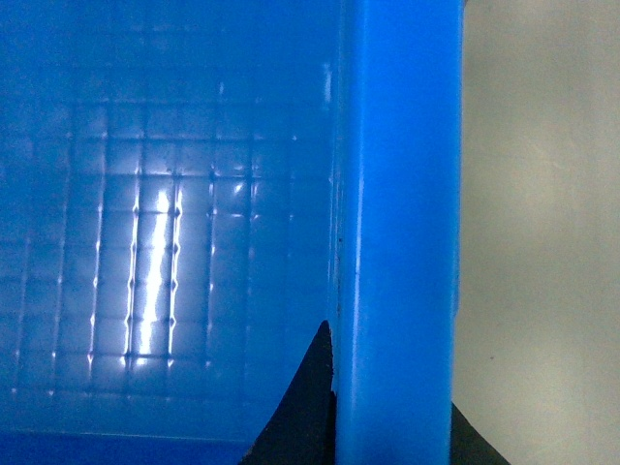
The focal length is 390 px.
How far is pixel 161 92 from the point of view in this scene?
21.7 cm

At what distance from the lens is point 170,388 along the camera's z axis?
8.35 inches

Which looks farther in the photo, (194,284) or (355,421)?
(194,284)

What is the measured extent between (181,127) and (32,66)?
0.094 metres

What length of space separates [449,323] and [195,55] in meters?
0.214

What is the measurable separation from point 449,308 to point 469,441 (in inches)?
0.79

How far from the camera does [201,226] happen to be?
21.5 centimetres

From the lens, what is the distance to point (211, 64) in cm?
21.6

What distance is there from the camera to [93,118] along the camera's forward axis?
8.62 inches

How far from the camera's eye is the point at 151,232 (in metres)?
0.216

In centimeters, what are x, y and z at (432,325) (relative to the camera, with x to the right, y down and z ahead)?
(1.8, 1.4, 6.2)

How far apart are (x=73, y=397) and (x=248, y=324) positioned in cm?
10.6

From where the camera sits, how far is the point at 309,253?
213 millimetres

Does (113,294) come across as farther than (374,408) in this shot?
Yes

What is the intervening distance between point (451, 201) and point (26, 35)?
0.268 metres

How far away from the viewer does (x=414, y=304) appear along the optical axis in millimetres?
62

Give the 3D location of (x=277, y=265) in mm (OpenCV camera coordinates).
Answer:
(-22, 14, 213)

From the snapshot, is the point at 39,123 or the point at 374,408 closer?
the point at 374,408

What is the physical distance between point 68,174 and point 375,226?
8.66 inches

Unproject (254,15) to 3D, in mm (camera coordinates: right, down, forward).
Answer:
(-35, -127, 217)

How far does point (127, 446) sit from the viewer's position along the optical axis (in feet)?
0.672
